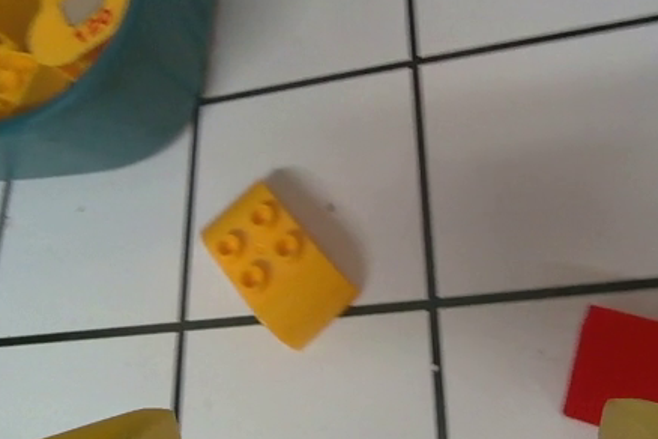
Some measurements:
**Which edge should a side-to-side scan start from, right or left, if the yellow-orange lego brick near (x=295, y=290) is meant to come ahead of the small glossy red plastic brick near (x=633, y=355)?**
left

**Which edge should a side-to-side scan start from, right or left, if the yellow-orange lego brick near (x=295, y=290) is meant to come ahead of the small glossy red plastic brick near (x=633, y=355)?**
left

